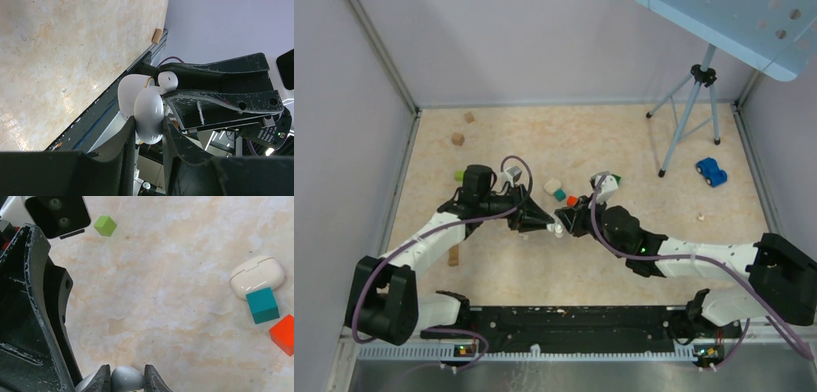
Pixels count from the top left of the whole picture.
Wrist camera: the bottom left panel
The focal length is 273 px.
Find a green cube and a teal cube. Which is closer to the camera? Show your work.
Green cube: pixel (106, 224), depth ≈ 48.2 cm
Teal cube: pixel (263, 304), depth ≈ 27.4 cm
Depths: 27.4 < 48.2
Closer to the camera: teal cube
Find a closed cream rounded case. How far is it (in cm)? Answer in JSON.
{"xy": [256, 275], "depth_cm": 29.3}
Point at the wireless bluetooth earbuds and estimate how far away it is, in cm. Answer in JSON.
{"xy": [127, 378], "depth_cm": 13.8}
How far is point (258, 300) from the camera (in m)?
0.279
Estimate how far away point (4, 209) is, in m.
0.180
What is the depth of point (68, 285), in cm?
22.3
